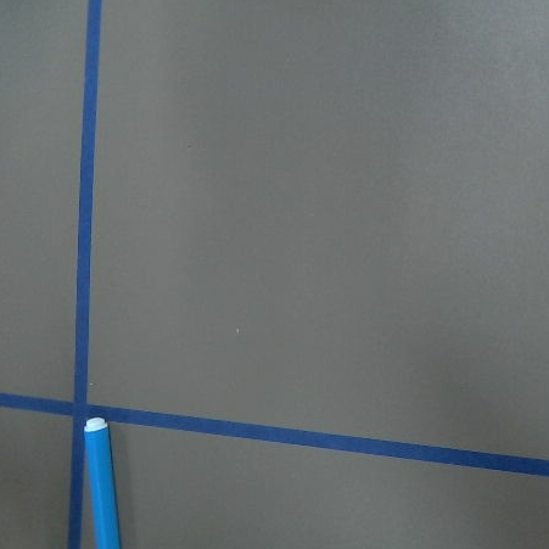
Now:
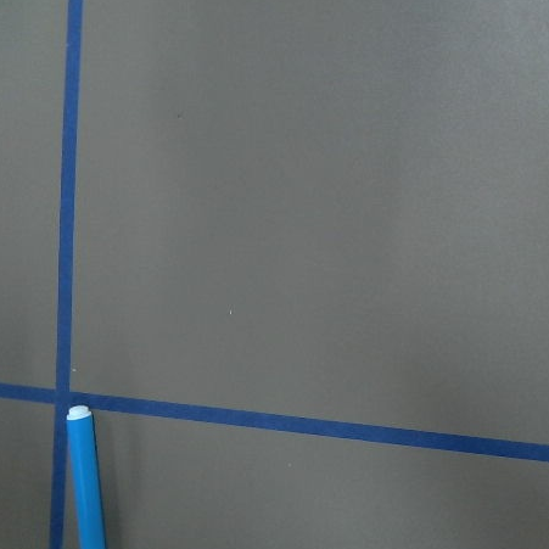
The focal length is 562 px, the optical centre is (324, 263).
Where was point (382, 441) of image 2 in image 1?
[381, 454]
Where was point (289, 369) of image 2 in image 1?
[293, 385]
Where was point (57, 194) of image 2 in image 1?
[76, 218]
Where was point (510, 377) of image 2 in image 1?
[502, 394]
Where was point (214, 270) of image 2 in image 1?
[223, 291]
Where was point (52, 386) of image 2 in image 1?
[71, 398]
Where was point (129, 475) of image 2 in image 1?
[142, 484]
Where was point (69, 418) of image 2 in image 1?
[87, 429]
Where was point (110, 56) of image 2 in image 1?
[126, 90]
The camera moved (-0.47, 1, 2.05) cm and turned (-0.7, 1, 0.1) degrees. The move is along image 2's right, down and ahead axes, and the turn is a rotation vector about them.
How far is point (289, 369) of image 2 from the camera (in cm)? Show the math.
Same point in image 1: (293, 385)
Lens distortion: small
Corrected for the turn = (293, 385) rotated by (0.7, -1, -0.1) degrees = (283, 378)
Shift in y = 378 - 369 = 9 px, too small to triangulate
Estimated depth ~ 34.7 cm
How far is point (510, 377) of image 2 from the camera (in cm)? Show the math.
Same point in image 1: (502, 394)
Lens distortion: small
Corrected for the turn = (502, 394) rotated by (0.7, -1, -0.1) degrees = (491, 386)
Shift in x = 491 - 510 = -19 px
Pixels from centre = 491 - 324 = 167 px
Depth = (focal length * move right - pixels from centre * move ahead) / shift = (562 * (-0.47) - 167 * 2.05) / (-19) = (-264.14 - 342.35) / (-19) = -606.49 / (-19) = 31.9 cm
